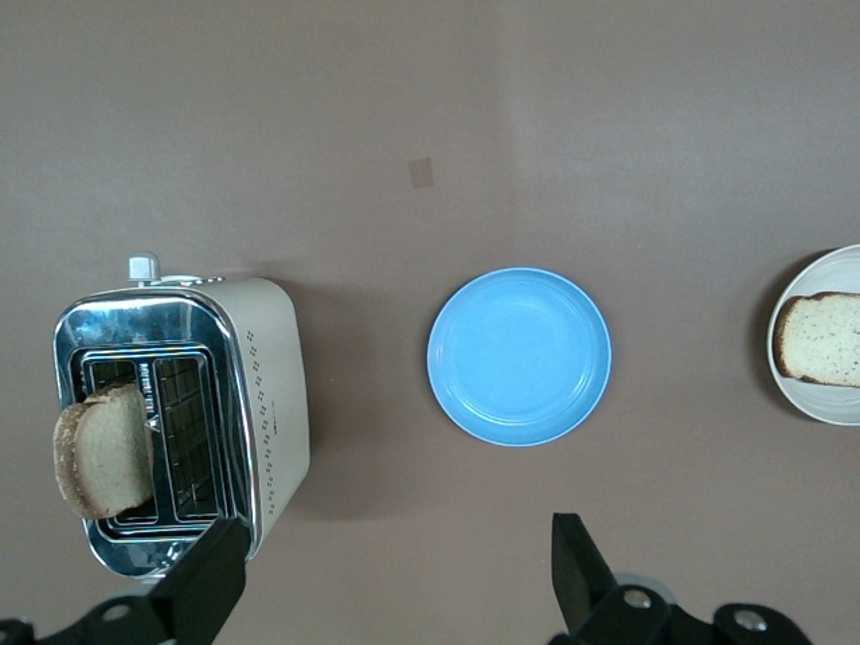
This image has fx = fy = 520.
**To push the toaster off the nearer of the photo's left and right edges, which side of it do I poke, left or right?**
Right

**In an image editor, if I drag the gripper horizontally until it overlaps the toaster, which direction, left or right, do I drag?**
Left

